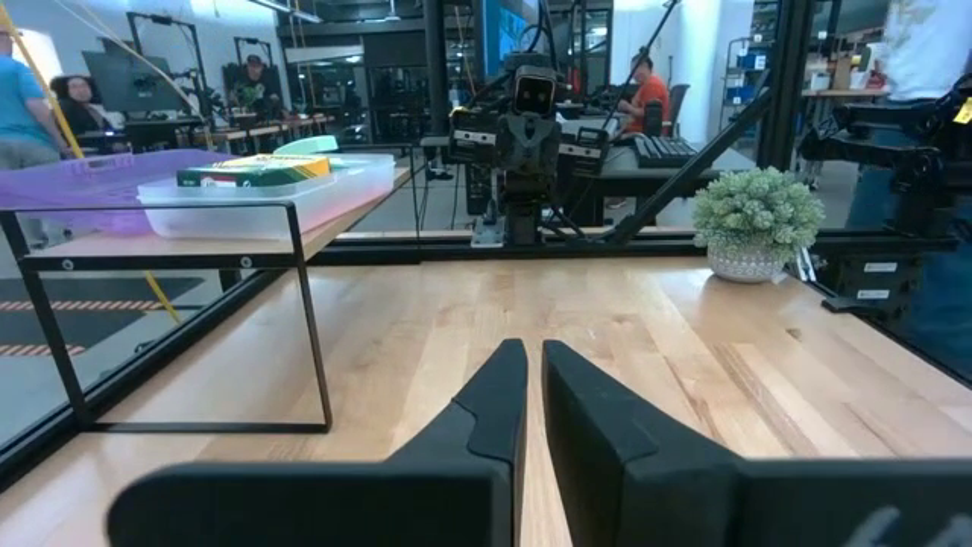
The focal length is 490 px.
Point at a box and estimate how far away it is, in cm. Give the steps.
Position in the image: (265, 169)
Endpoints: (179, 170), (330, 170)
Apparent size = 330 - 179 = 151 px
True size ≈ 11.8 cm
Distance from the camera = focal length * true size / apparent size = 490 * 11.8 / 151 = 38.3 cm
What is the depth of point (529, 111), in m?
0.581
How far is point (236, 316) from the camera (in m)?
0.566
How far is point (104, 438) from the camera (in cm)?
36.8
